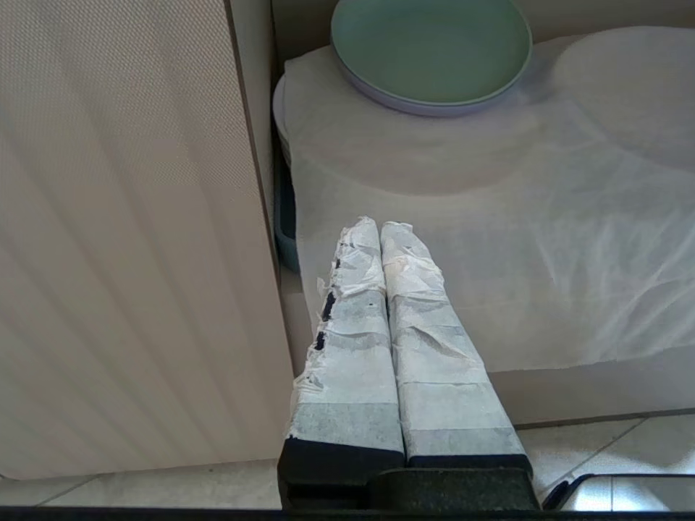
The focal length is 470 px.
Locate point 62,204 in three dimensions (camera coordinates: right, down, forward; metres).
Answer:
(-0.163, -0.032, 0.266)

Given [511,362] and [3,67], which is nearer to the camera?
[3,67]

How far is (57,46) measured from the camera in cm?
20.2

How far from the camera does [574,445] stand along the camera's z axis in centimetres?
70.8

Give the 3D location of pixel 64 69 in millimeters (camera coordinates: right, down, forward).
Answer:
(-127, -86, 210)

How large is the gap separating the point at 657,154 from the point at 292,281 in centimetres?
33.3

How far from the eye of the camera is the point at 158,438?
1.801 feet

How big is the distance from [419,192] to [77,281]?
25.5 centimetres

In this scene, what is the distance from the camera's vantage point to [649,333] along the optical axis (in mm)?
453

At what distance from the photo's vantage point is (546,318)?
0.423 metres

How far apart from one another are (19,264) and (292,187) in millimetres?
197

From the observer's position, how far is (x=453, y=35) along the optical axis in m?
0.497

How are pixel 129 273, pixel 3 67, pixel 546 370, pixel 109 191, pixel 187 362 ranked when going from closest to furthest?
pixel 3 67 → pixel 109 191 → pixel 129 273 → pixel 187 362 → pixel 546 370

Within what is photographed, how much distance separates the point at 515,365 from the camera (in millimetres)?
468

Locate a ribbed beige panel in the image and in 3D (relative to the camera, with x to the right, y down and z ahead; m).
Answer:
[64,239], at (-0.174, -0.013, 0.287)

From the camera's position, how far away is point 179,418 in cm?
50.6

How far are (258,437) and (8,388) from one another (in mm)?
268

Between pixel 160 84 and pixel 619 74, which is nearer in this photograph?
pixel 160 84
